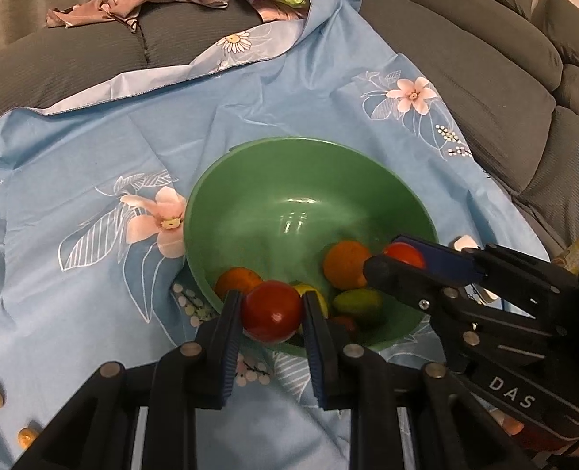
Work out how far the red tomato located at x=272, y=311 is from the camera's viewpoint. Report lengths in cm. Format: JSON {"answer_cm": 10.5}
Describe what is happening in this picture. A gripper holds a round red item above a bowl with several small fruits or vegetables in it, on a floral cloth.
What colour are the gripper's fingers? Black
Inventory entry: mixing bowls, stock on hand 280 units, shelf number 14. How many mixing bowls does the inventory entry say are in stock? The entry says there are 280 units in stock.
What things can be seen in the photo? A bowl, small fruits or vegetables, a floral cloth, a gripper and grey cushions
